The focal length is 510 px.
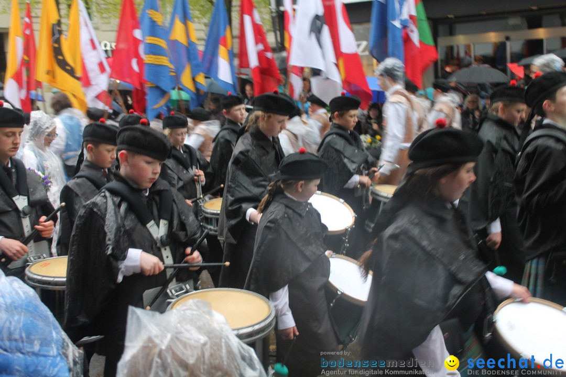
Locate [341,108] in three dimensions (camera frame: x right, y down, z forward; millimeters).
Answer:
(670, -922, 5855)

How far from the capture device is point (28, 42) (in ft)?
29.5

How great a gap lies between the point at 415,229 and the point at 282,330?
4.41 ft

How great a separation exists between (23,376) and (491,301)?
7.04 ft

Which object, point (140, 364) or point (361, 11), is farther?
point (361, 11)

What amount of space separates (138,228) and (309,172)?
1235mm

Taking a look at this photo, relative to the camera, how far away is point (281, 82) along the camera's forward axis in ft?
26.0

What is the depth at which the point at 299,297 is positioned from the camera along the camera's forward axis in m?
3.50

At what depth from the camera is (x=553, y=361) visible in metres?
2.43

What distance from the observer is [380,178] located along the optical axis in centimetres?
634

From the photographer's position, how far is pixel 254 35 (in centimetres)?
752

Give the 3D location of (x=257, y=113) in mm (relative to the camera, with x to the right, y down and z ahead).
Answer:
(-234, -687, 4695)

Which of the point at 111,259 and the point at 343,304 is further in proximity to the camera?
the point at 343,304

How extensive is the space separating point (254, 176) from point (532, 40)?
13269mm

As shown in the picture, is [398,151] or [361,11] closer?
[398,151]

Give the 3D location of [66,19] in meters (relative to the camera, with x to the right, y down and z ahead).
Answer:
(-8.94, -6.99, 21.11)

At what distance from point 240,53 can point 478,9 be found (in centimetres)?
1027

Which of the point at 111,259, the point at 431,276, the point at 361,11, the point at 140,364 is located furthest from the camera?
the point at 361,11

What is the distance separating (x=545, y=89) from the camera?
412 centimetres

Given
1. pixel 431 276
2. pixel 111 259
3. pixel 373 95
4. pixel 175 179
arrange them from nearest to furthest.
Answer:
pixel 431 276, pixel 111 259, pixel 175 179, pixel 373 95

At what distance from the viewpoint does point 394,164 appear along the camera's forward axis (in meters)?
6.32

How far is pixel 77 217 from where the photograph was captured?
118 inches

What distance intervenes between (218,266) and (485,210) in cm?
273
